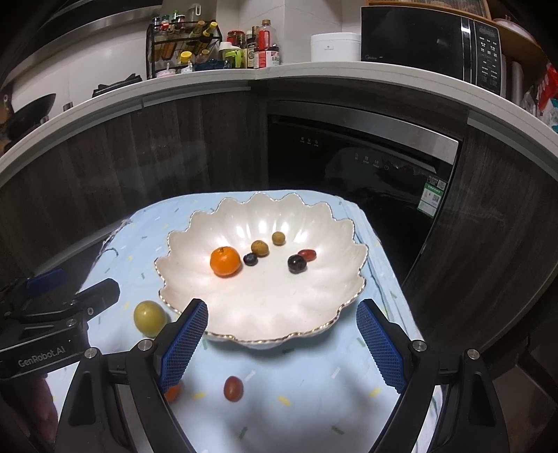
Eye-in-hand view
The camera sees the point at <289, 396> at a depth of 7in.
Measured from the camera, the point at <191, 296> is 11in away.
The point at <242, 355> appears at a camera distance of 9in.
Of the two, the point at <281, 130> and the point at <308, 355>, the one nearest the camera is the point at <308, 355>.
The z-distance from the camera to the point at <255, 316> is 10in.
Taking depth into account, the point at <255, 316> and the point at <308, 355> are 3in apart.
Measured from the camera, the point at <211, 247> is 14in away.
